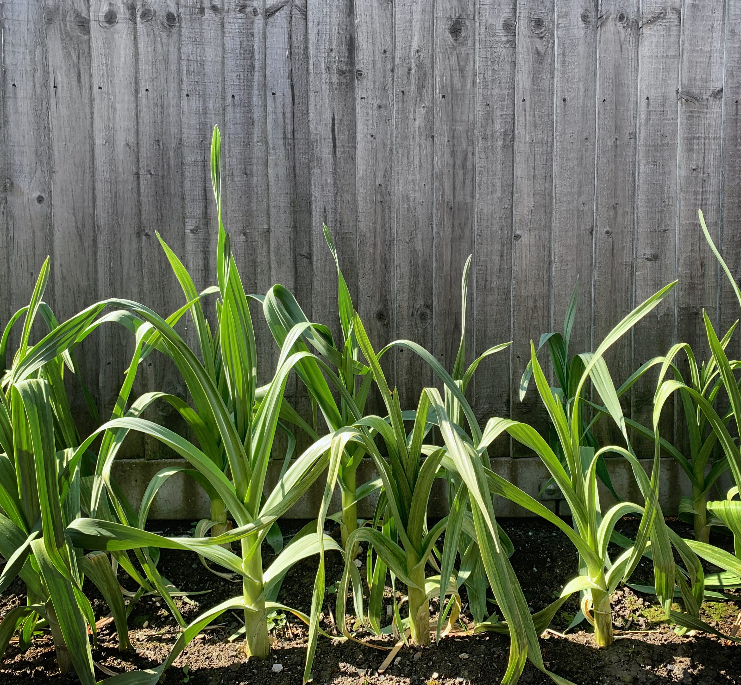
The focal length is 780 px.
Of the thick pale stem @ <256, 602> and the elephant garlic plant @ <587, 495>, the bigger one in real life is the elephant garlic plant.
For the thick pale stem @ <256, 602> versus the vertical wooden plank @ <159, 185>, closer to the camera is the thick pale stem.
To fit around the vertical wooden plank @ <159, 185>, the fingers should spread 0.10 m.
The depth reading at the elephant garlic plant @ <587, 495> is 1.38 m.
